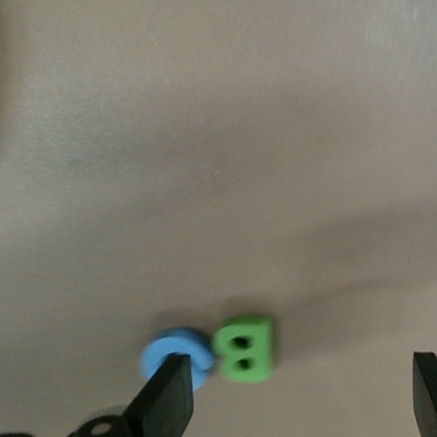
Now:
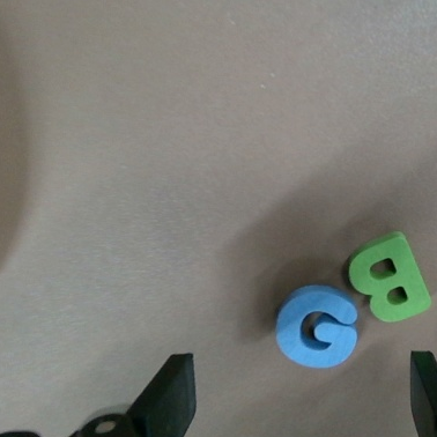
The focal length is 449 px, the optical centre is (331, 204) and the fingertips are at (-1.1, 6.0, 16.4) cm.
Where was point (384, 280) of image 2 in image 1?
[238, 351]
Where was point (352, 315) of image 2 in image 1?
[205, 365]
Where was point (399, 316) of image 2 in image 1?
[239, 379]
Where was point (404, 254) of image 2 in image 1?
[261, 338]
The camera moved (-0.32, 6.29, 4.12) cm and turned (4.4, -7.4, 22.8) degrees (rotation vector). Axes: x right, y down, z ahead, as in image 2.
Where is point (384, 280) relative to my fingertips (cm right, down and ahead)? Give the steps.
Match in image 1: (238, 351)
Lens distortion: small
Without the rotation = (238, 351) rotated by (-4.4, 7.4, -22.8) degrees = (366, 402)
Shift in y = 402 - 280 = 122 px
Pixels from centre = 402 - 204 = 198 px
Depth = (focal length * move down - pixels from centre * move ahead) / shift = (449 * 6.29 - 198 * 4.12) / 122 = (2824.21 - 815.76) / 122 = 2008.45 / 122 = 16.5 cm
Right of the camera = (x - centre x) * depth / focal length = (384 - 331) * 16.5 / 449 = 1.9 cm
Down from the camera = (y - centre y) * depth / focal length = (280 - 204) * 16.5 / 449 = 2.8 cm
From the fingertips = (right, down, depth) - fingertips = (1.9, 2.8, 16.5) - (-1.1, 6.0, 16.4) = (3.0, -3.2, 0.1) cm
If I closed now, would that point be between the fingertips? no
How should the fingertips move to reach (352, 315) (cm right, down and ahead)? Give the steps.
Match in image 1: (205, 365)
Lens distortion: small
Without the rotation = (205, 365) rotated by (-4.4, 7.4, -22.8) degrees = (340, 427)
Shift in y = 427 - 315 = 112 px
Pixels from centre = 427 - 204 = 223 px
Depth = (focal length * move down - pixels from centre * move ahead) / shift = (449 * 6.29 - 223 * 4.12) / 112 = (2824.21 - 918.76) / 112 = 1905.45 / 112 = 17.0 cm
Right of the camera = (x - centre x) * depth / focal length = (352 - 331) * 17.0 / 449 = 0.8 cm
Down from the camera = (y - centre y) * depth / focal length = (315 - 204) * 17.0 / 449 = 4.2 cm
From the fingertips = (right, down, depth) - fingertips = (0.8, 4.2, 17.0) - (-1.1, 6.0, 16.4) = (1.9, -1.8, 0.6) cm
If I closed now, would that point be between the fingertips? maybe
